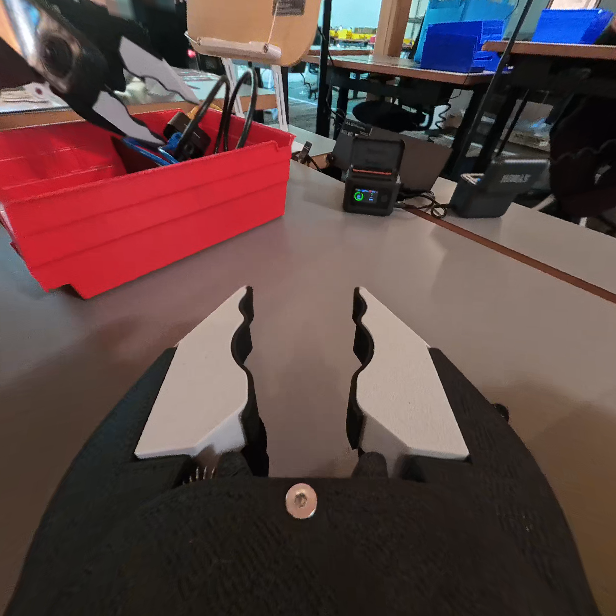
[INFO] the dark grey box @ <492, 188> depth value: 37.4 centimeters
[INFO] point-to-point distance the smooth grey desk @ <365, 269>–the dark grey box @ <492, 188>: 22.1 centimeters
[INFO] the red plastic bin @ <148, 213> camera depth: 25.4 centimeters
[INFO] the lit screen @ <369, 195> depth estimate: 39.5 centimeters
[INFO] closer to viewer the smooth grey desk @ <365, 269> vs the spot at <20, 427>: The spot at <20, 427>
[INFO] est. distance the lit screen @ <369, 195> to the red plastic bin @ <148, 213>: 28.5 centimeters
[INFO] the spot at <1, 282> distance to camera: 27.5 centimeters
